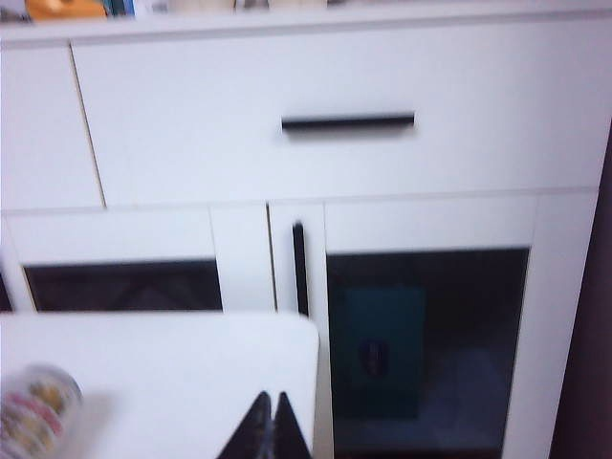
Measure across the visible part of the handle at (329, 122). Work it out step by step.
Physical span ≈ 14.7 cm
Edge pixels: (282, 125), (413, 119)
Span in pixels = √((413 − 282)² + (125 − 119)²) = 131 px
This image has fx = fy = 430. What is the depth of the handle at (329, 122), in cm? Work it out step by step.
Distance from the camera = focal length × physical span / span in pixels = 430 × 14.7 / 131 = 48.3 cm
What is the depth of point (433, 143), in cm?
51.1
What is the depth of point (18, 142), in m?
0.517
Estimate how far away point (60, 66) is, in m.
0.485
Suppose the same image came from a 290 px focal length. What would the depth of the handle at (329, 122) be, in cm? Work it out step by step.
Distance from the camera = focal length × physical span / span in pixels = 290 × 14.7 / 131 = 32.5 cm
